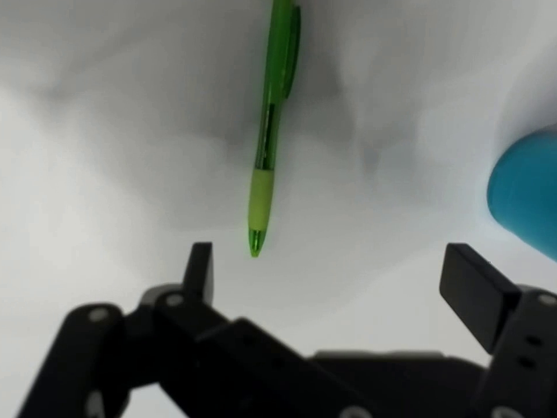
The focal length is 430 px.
The range offset of the point at 140,165 beyond the point at 535,356 is 0.109 metres.
Looking at the point at 382,346 and the point at 469,284, what sits nearer the lens is the point at 469,284.
With the point at 280,204 set to zero depth, the point at 479,224 sits at 0.046 metres.
From the viewpoint of this photo, the point at 527,154 is 0.250 metres away.
The distance from the point at 535,356 to the point at 280,204 is 0.151 metres.
